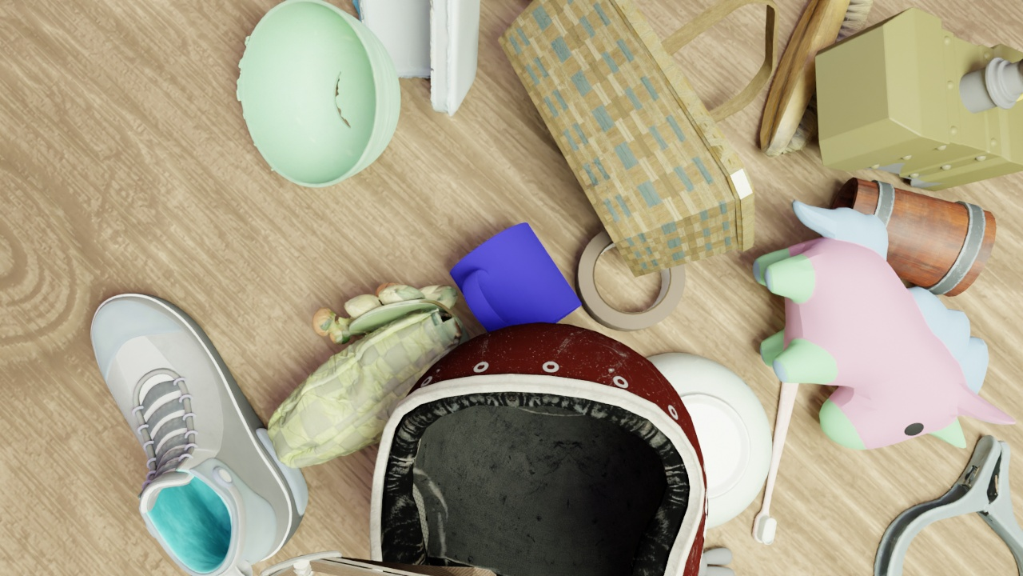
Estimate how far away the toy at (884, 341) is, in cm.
59.6
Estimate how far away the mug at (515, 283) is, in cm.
60.8
